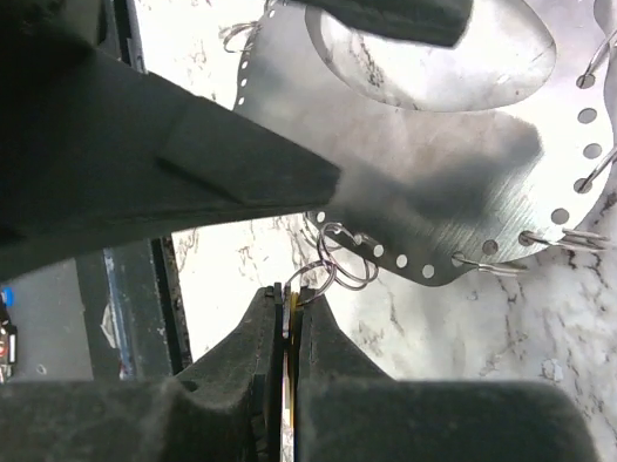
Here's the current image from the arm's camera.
Measured from the camera, the farther of the surface at (303, 352) and the thin yellow key at pixel (293, 304) is the thin yellow key at pixel (293, 304).
The estimated depth of the surface at (109, 205) from the camera is 0.100 meters.
Out of the surface at (546, 355) and the surface at (367, 19), the one further from the camera is the surface at (546, 355).
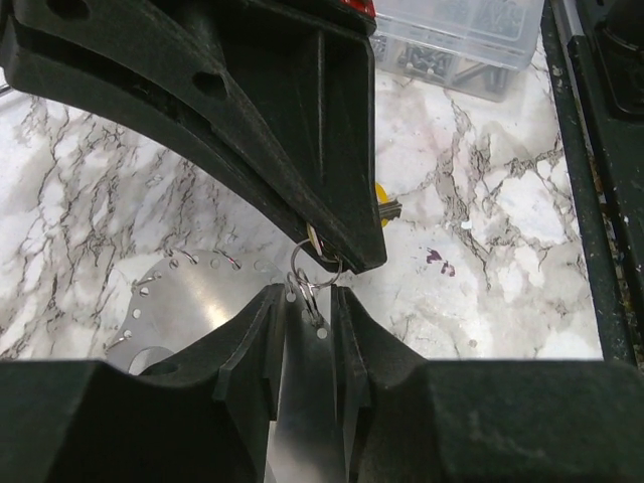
Measured from the camera, the farther of the surface at (398, 328) and the surface at (622, 154) is the surface at (622, 154).
The estimated depth of the surface at (309, 230) from the camera is 0.135 meters.
Out of the surface at (168, 107) and the surface at (361, 456), the one further from the camera is the surface at (168, 107).
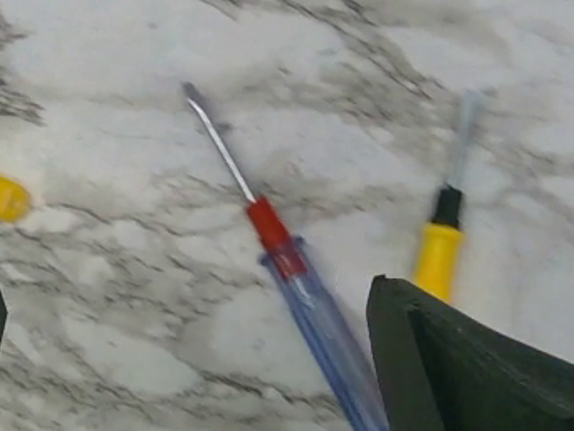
Measured from the camera, the farther of the surface at (46, 14) and the yellow handle at pixel (437, 259) is the surface at (46, 14).
The estimated depth of the surface at (521, 96) from the camera is 0.329 meters.
